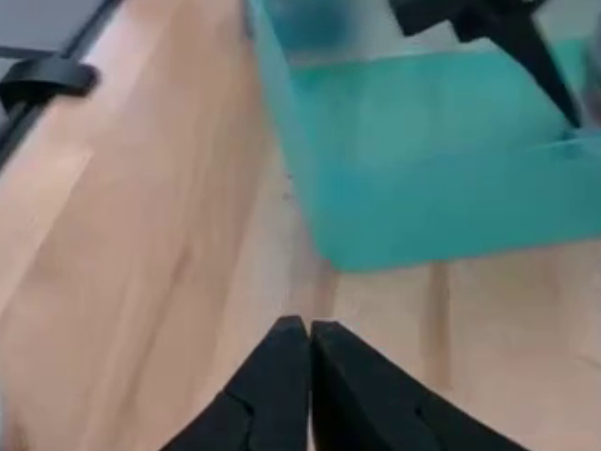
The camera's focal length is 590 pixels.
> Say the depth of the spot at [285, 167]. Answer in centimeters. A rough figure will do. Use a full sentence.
The distance from the camera to the spot at [285, 167] is 31 centimetres.
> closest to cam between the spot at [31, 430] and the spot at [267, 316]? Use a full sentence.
Between the spot at [31, 430] and the spot at [267, 316], the one closer to the camera is the spot at [31, 430].
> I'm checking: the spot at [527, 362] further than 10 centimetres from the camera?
Yes.
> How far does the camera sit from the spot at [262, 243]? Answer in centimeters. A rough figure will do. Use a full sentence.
The spot at [262, 243] appears at a camera distance of 28 centimetres.
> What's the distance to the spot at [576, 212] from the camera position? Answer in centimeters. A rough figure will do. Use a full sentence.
Looking through the camera, the spot at [576, 212] is about 27 centimetres away.
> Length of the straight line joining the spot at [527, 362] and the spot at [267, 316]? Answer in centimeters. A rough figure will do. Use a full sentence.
A straight line from the spot at [527, 362] to the spot at [267, 316] would be 10 centimetres long.
